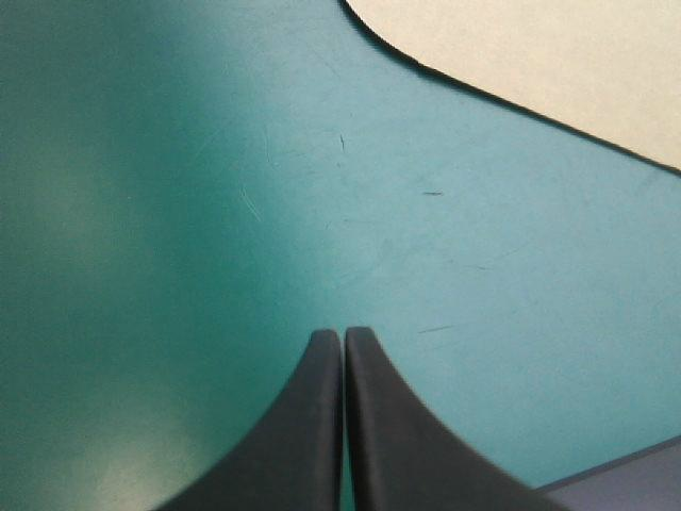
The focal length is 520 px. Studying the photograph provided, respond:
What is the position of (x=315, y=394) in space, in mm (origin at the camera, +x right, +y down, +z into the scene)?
(-3, 27, 88)

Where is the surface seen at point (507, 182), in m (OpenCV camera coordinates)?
(0.075, -0.021, 0.233)

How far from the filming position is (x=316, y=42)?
262 millimetres

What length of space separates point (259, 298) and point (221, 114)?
0.299 feet

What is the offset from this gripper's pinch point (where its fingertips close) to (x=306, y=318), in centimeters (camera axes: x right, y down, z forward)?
(-1.4, 0.5, 9.5)

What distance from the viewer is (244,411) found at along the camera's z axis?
0.20 metres

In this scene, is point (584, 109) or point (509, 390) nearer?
point (509, 390)

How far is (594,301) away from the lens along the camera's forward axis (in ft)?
0.70

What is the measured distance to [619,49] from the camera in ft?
0.83

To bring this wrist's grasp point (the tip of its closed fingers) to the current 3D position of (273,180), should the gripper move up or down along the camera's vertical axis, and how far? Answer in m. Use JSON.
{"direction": "up", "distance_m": 0.054}

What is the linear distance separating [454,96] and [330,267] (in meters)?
0.10

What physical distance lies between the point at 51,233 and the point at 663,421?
25.7cm

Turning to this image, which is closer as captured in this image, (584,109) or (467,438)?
(467,438)

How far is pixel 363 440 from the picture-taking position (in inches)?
2.94

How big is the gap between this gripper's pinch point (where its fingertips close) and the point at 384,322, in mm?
96

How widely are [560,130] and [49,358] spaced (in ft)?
0.78

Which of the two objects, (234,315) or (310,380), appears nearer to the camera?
(310,380)

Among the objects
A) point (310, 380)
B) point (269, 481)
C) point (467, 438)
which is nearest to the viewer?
point (269, 481)

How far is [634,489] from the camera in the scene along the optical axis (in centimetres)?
19.0

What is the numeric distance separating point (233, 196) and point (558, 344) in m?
0.15

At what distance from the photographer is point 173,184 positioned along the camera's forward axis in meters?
0.24

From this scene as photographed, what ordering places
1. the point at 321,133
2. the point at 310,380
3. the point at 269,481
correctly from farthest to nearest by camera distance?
the point at 321,133
the point at 310,380
the point at 269,481

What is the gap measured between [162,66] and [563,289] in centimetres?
21.0

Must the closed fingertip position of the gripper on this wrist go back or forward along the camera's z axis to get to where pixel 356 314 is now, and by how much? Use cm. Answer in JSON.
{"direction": "forward", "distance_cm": 9.5}

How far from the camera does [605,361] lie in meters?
0.21

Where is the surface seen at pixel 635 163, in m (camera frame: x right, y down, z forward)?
(0.132, -0.029, 0.234)

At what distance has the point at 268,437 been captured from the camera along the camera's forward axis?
0.248 feet
